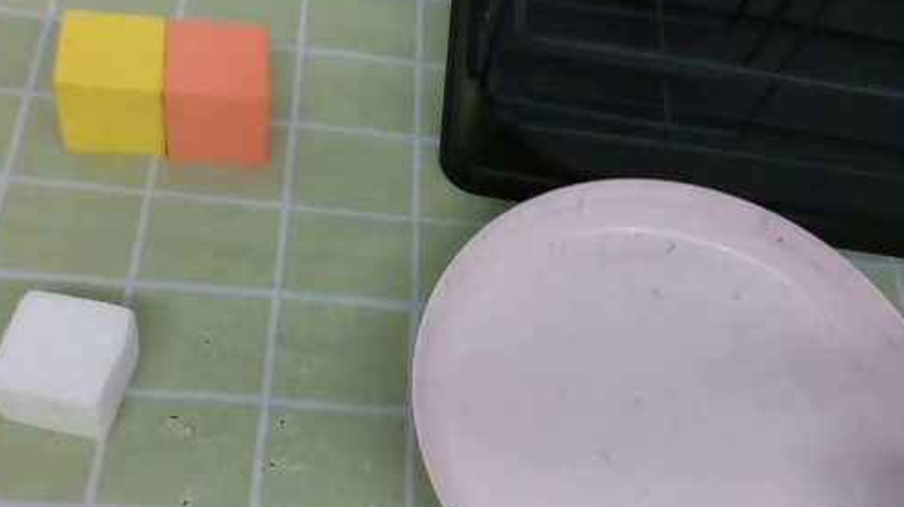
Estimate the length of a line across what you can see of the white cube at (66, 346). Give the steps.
True span ≈ 4.3 cm
Opposite edges: (46, 430), (79, 298)
Span in pixels = √((79 - 46)² + (430 - 298)²) = 136 px
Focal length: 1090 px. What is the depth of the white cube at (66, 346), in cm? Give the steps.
Distance = focal length × true span / span in pixels = 1090 × 4.3 / 136 = 34.5 cm
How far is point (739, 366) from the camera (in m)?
0.409
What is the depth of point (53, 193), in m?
0.400
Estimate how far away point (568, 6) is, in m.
0.469
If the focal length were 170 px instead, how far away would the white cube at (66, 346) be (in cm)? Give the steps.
Distance = focal length × true span / span in pixels = 170 × 4.3 / 136 = 5.4 cm
